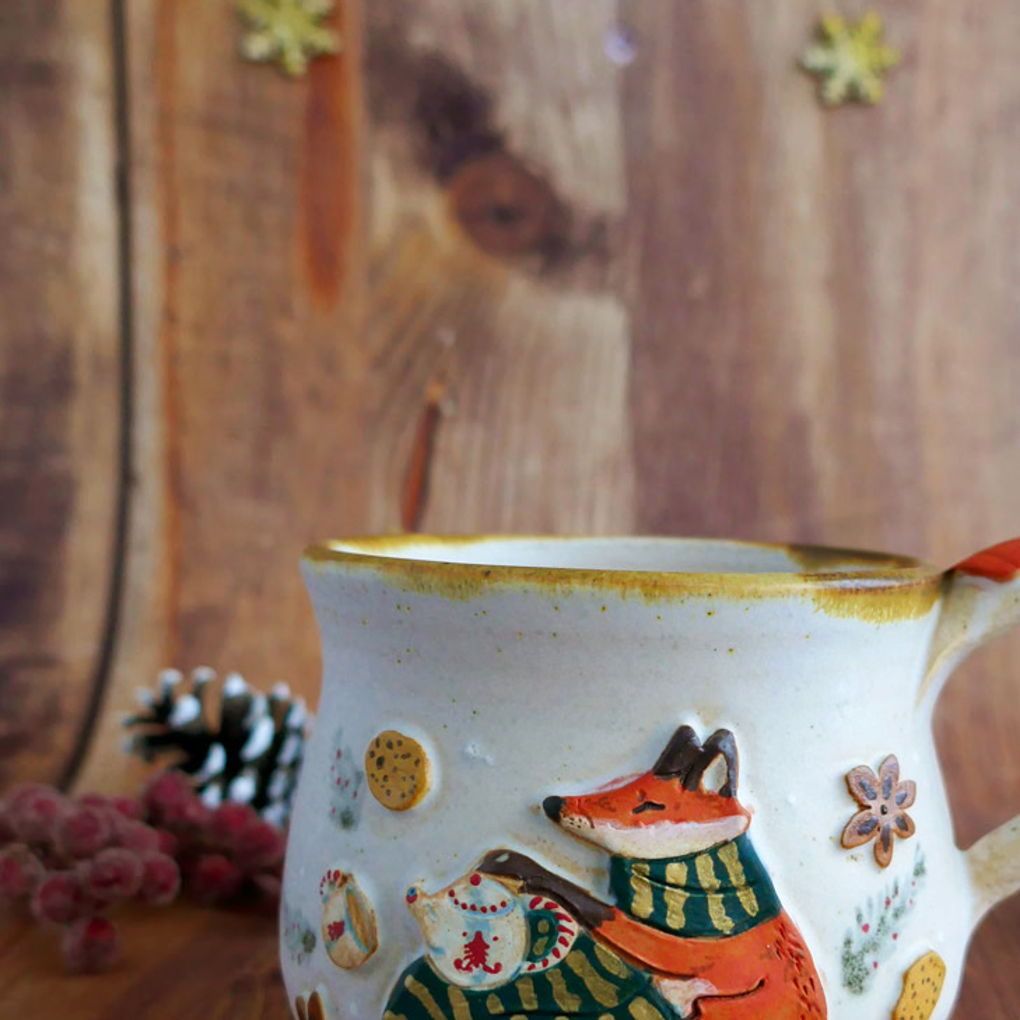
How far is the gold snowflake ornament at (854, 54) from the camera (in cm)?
46.5
